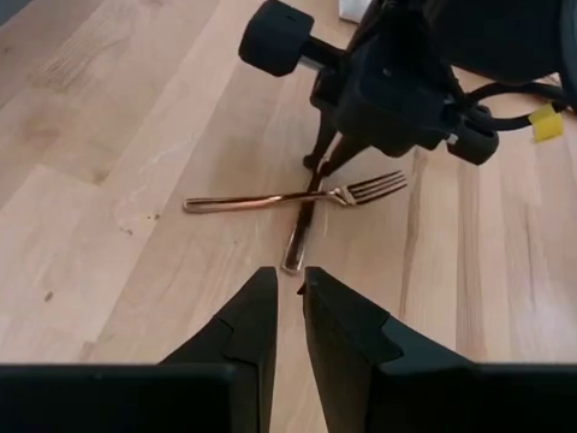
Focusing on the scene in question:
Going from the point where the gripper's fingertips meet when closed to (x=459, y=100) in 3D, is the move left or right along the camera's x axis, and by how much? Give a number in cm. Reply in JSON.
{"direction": "right", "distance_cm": 8.5}

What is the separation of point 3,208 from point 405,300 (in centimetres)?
29.4

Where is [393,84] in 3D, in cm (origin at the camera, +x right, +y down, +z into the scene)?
(5.2, -6.5, 19.8)

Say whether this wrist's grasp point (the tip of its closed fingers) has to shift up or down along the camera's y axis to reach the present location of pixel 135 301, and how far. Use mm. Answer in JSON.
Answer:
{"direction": "down", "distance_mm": 34}

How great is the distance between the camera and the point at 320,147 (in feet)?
0.94

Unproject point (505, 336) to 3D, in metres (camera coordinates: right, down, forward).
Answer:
(0.170, 0.095, 0.319)

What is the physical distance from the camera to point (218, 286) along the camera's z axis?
26.4 cm

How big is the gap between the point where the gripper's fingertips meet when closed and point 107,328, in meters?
0.17

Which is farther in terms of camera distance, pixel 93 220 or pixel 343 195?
pixel 343 195

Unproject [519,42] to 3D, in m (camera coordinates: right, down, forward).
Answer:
(0.087, -0.066, 0.154)

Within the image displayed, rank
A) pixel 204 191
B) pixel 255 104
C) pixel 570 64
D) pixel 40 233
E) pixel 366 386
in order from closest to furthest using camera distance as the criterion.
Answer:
pixel 366 386 → pixel 570 64 → pixel 40 233 → pixel 204 191 → pixel 255 104

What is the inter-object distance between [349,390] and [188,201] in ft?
0.76

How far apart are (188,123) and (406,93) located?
189mm

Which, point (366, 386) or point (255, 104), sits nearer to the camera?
point (366, 386)

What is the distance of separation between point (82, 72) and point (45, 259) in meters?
0.17

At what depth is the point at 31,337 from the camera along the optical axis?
21.4 centimetres

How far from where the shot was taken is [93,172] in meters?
0.27

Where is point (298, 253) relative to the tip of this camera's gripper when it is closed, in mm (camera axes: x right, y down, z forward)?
(6, 7, 183)

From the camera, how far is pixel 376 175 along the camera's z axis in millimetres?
359

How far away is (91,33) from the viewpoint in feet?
1.11

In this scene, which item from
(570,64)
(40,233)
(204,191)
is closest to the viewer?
(570,64)

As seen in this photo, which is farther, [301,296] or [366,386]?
[301,296]

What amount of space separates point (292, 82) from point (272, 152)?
93 millimetres

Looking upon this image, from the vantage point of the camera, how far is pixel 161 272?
0.26 metres

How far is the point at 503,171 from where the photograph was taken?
41.7 centimetres

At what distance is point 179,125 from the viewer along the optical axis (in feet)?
1.04

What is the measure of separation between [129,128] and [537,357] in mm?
371
